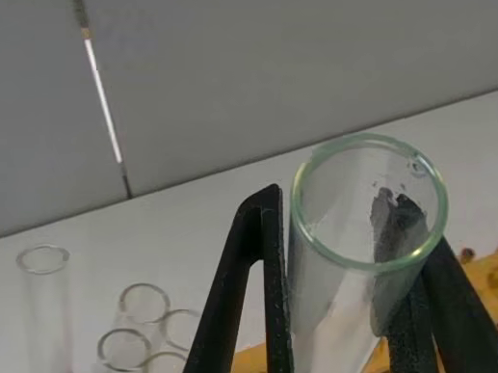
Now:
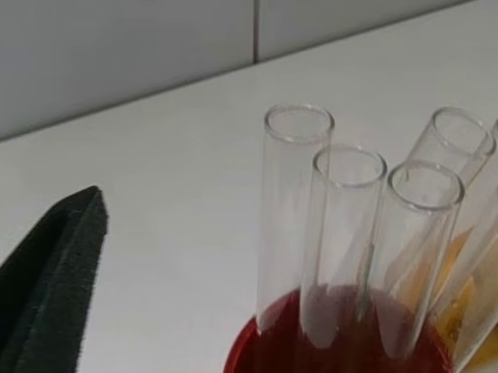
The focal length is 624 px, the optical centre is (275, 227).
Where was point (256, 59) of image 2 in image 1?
[130, 195]
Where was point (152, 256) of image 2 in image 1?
[17, 363]
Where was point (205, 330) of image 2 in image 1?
out of view
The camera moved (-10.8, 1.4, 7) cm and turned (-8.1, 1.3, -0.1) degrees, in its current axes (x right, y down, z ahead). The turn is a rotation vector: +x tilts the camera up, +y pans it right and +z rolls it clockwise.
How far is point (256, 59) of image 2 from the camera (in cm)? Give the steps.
Match in image 1: (130, 195)
Lens distortion: small
With the camera's turn undone = (130, 195) rotated by (8.1, -1.3, 0.1) degrees = (112, 105)
Disparity in x = 112 - 256 = -144 px
Pixels from centre = 112 - 275 = -163 px
Depth = (focal length · move right - pixels from centre · move ahead) / disparity = (624 · (-10.8) - (-163) · 7) / (-144) = (-6739.2 - (-1141)) / (-144) = -5598.2 / (-144) = 38.9 cm
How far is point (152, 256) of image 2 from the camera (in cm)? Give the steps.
Match in image 1: (17, 363)
Lens distortion: small
With the camera's turn undone = (17, 363) rotated by (8.1, -1.3, 0.1) degrees = (6, 273)
Disparity in x = 6 - 152 = -146 px
Pixels from centre = 6 - 275 = -269 px
Depth = (focal length · move right - pixels from centre · move ahead) / disparity = (624 · (-10.8) - (-269) · 7) / (-146) = (-6739.2 - (-1883)) / (-146) = -4856.2 / (-146) = 33.3 cm
